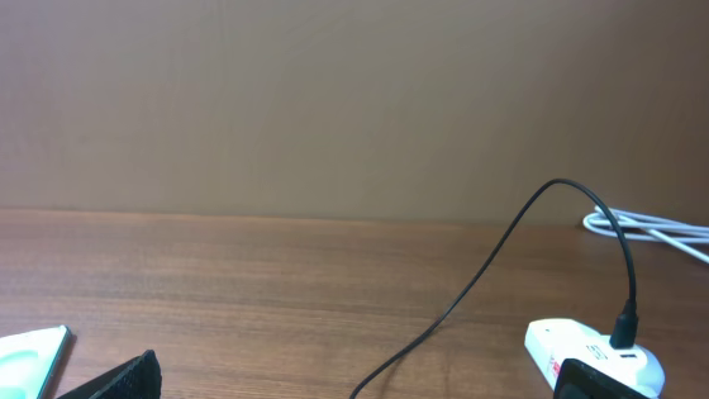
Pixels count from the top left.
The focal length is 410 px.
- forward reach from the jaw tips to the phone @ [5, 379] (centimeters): 17.4
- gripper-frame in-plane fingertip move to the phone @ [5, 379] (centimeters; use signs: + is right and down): (-28.6, 17.7)
